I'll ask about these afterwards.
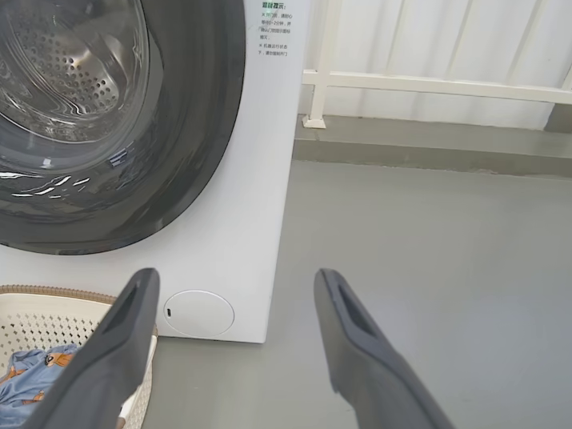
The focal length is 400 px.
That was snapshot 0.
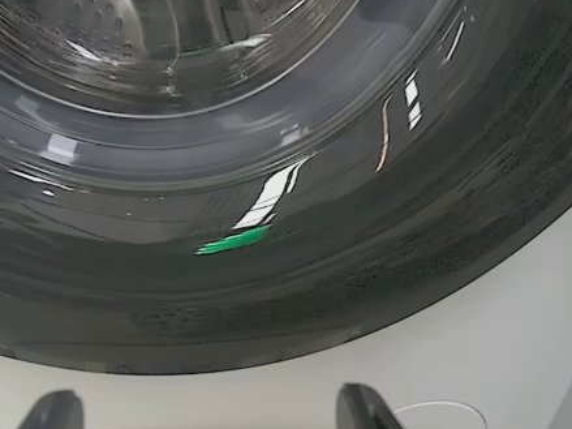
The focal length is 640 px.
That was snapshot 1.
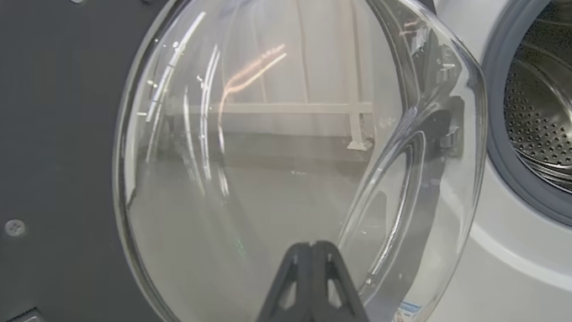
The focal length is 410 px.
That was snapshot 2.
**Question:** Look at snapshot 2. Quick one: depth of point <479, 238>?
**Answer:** 510 millimeters

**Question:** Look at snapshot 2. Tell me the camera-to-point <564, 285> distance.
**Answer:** 479 millimeters

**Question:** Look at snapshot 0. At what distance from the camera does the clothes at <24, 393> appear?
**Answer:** 410 millimeters

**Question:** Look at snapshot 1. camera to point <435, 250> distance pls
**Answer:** 328 millimeters

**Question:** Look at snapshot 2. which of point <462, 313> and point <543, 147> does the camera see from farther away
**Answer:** point <543, 147>

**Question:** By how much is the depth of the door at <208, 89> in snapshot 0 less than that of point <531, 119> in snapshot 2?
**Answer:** 356 millimeters

